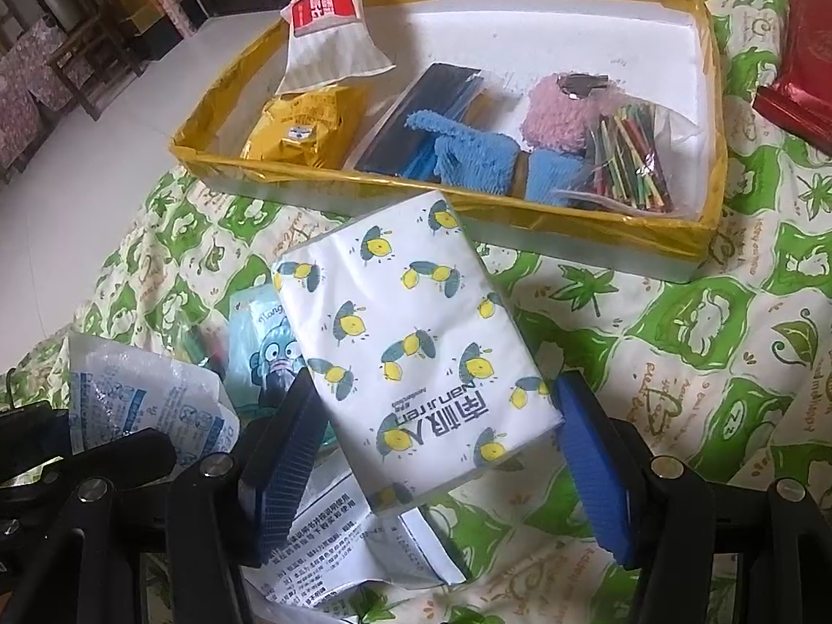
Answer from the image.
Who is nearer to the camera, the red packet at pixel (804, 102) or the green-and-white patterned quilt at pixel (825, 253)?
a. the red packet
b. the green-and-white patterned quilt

b. the green-and-white patterned quilt

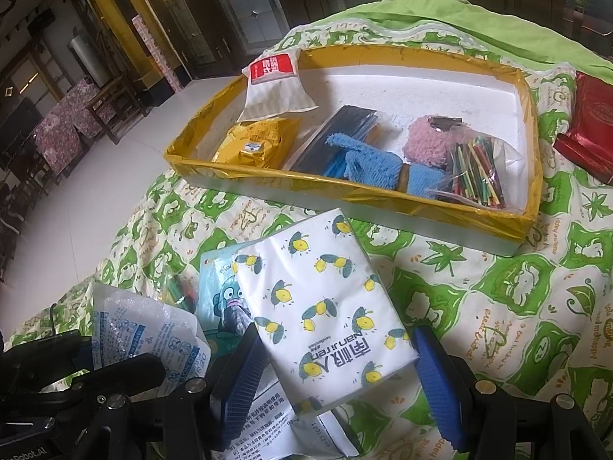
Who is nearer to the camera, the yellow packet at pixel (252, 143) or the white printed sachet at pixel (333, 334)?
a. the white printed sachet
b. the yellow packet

a. the white printed sachet

